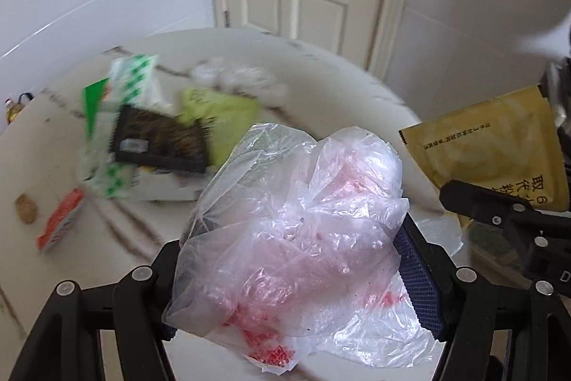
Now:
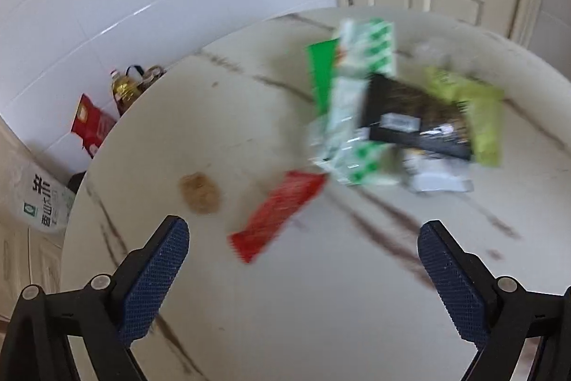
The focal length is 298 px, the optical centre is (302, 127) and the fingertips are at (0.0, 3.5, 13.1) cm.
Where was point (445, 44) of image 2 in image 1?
[222, 63]
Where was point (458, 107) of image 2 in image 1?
[202, 124]
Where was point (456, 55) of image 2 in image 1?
[225, 72]
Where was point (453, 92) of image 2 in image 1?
[204, 110]
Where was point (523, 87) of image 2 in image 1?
[308, 92]
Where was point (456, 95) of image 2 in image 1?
[206, 113]
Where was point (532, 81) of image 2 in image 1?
[322, 84]
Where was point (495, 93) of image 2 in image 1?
[252, 105]
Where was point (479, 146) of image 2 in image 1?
[218, 158]
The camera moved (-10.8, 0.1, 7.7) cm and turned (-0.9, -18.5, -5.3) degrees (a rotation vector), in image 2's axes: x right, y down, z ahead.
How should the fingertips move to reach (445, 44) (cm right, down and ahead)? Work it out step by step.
Match in image 1: (222, 63)
Lens distortion: too large to triangulate
Depth by eye ≈ 26.3 cm
Right of the camera ≈ 14.2 cm
Down from the camera ≈ -8.2 cm
From the fingertips = (right, down, depth) - fingertips = (14.2, -8.2, 26.3) - (0.0, 3.5, 13.1) = (14.2, -11.7, 13.2) cm
Between the fingers? no
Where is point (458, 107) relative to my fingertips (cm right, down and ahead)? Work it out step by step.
Match in image 1: (202, 124)
Lens distortion: too large to triangulate
Depth by eye ≈ 19.6 cm
Right of the camera ≈ 11.4 cm
Down from the camera ≈ -1.5 cm
From the fingertips = (right, down, depth) - fingertips = (11.4, -1.5, 19.6) - (0.0, 3.5, 13.1) = (11.4, -5.0, 6.5) cm
Between the fingers? no
